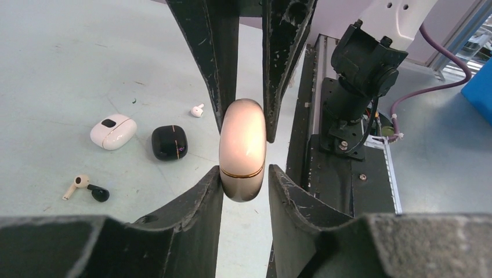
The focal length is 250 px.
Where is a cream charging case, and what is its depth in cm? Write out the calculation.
Location: (113, 131)
Edges: (103, 119), (124, 144)
Size in the image = sqrt((124 - 103)^2 + (144 - 119)^2) = 33 px
Physical size ≈ 4.2 cm
Depth = focal length * physical size / size in the image = 250 * 4.2 / 33 = 31.8 cm
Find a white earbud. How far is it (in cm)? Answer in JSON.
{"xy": [80, 182], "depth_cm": 27.5}
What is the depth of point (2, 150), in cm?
29.9
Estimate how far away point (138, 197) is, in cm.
28.7
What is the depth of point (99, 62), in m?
0.438
